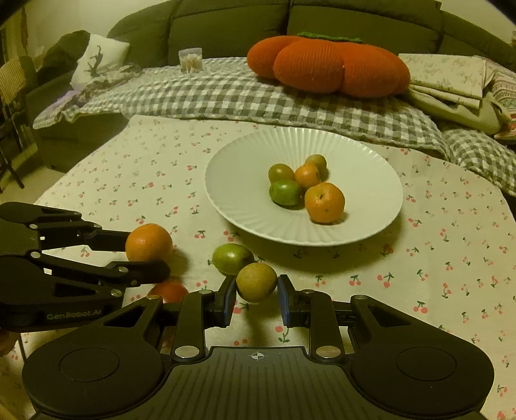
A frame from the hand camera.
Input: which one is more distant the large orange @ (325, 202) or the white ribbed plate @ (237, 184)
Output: It's the white ribbed plate.
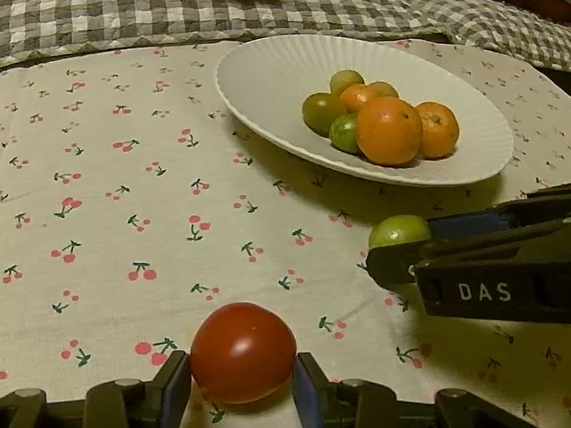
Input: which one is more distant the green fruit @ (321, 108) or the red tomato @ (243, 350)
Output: It's the green fruit.
